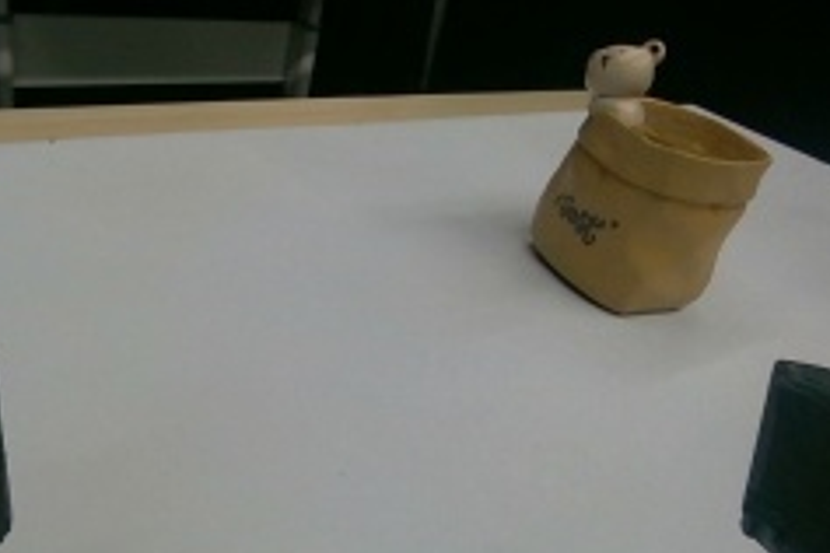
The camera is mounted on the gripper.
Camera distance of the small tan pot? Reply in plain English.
It's about 12.3 in away.
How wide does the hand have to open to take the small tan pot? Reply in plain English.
Just about 3.0 in.
